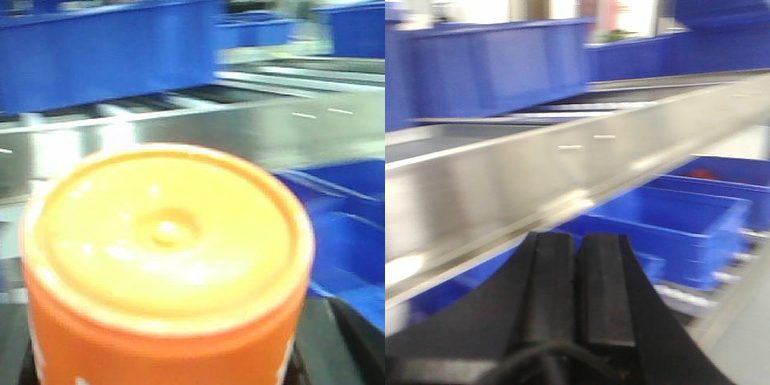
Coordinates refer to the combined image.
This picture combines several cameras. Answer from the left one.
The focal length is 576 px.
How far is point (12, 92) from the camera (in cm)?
101.6
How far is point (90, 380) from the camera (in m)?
0.082
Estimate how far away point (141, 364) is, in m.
0.077
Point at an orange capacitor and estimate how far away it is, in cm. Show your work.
Position in the image: (166, 272)
Edge pixels: (29, 312), (300, 312)
Size in pixels = 300 - 29 = 271 px
Real size ≈ 4.0 cm
Depth = focal length · real size / size in pixels = 576 · 4.0 / 271 = 8.5 cm
